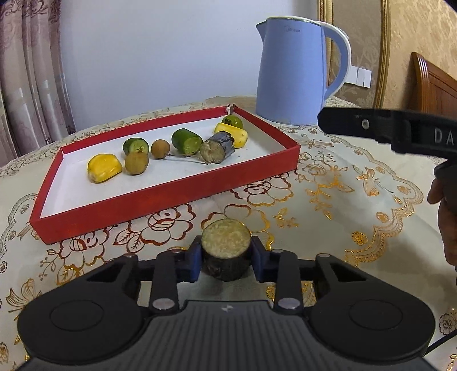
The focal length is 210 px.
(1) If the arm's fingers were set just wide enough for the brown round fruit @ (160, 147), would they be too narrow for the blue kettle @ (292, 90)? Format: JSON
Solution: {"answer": "yes"}
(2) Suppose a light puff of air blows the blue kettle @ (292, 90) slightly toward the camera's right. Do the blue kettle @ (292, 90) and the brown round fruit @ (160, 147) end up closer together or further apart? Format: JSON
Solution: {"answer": "further apart"}
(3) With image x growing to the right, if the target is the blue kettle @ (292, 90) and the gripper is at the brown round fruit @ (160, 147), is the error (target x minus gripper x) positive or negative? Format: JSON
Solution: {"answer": "positive"}
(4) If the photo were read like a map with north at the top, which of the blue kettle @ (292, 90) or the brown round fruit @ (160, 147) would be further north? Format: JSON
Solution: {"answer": "the blue kettle"}
